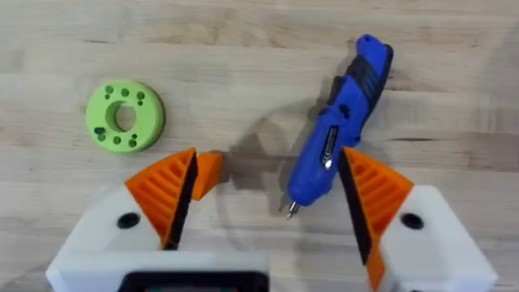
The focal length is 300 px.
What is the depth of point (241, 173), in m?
0.367
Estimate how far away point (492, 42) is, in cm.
35.0
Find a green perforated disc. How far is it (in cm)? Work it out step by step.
Position in the image: (117, 92)
Opposite edges: (86, 116), (164, 116)
Span in pixels = 164 - 86 = 78 px
True span: about 9.0 cm
Depth = focal length * true span / span in pixels = 300 * 9.0 / 78 = 34.6 cm
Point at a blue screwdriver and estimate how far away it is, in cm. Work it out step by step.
Position in the image: (358, 88)
Opposite edges: (303, 205), (378, 40)
Span in pixels = sqrt((378 - 303)^2 + (205 - 40)^2) = 181 px
True span: about 19.7 cm
Depth = focal length * true span / span in pixels = 300 * 19.7 / 181 = 32.7 cm
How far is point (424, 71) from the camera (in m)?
0.354
